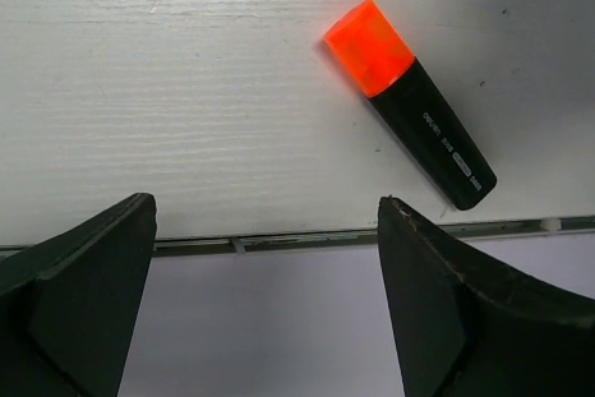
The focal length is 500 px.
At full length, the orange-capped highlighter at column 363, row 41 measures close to 10.4 centimeters.
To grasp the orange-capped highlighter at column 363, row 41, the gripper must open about 2.6 centimeters.
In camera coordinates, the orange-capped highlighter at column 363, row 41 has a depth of 20.7 centimeters.
